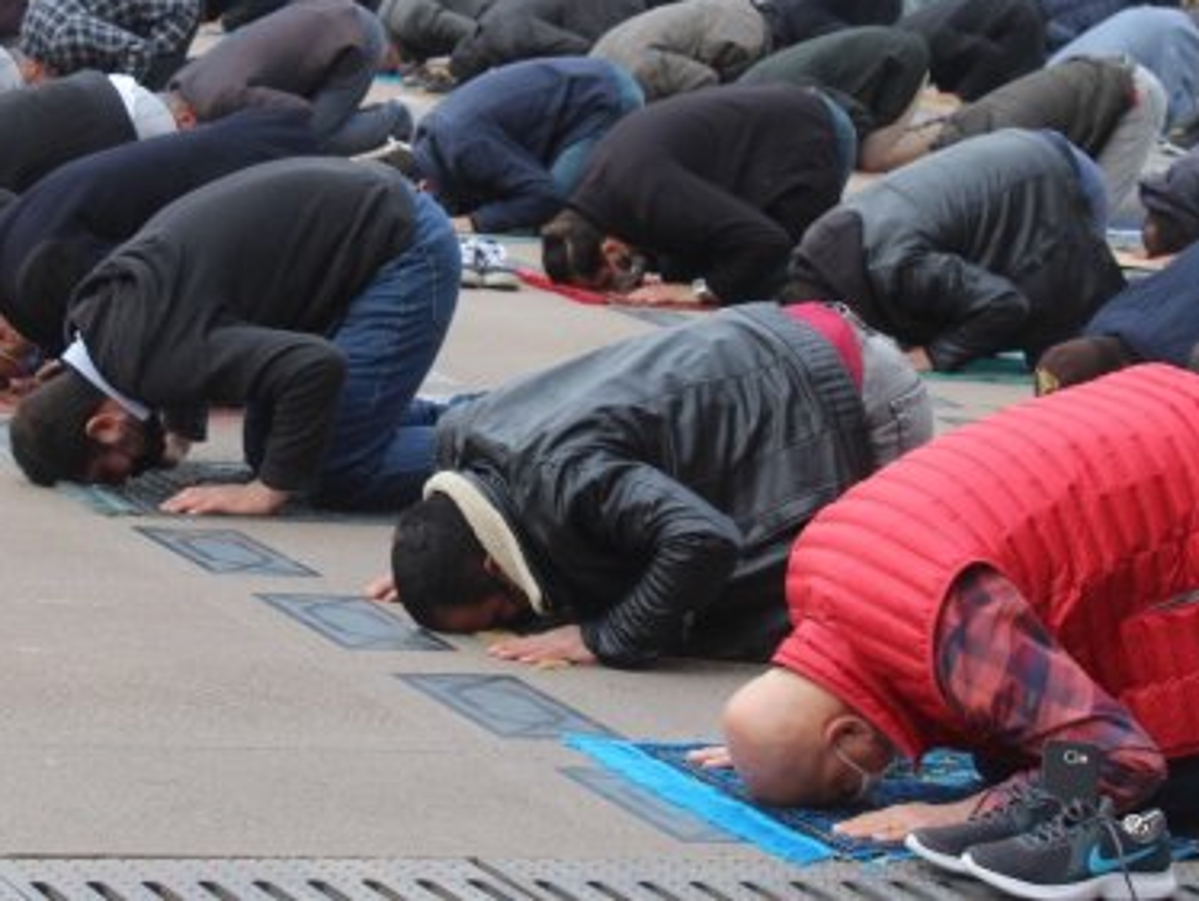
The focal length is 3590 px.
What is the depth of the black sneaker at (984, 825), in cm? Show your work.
Edge pixels: (916, 857), (1058, 799)
Actual size across the view ≈ 24.0 cm
Size in pixels = √((1058 - 916)² + (857 - 799)²) = 153 px
Depth = focal length · actual size / size in pixels = 3590 · 24.0 / 153 = 563.1 cm
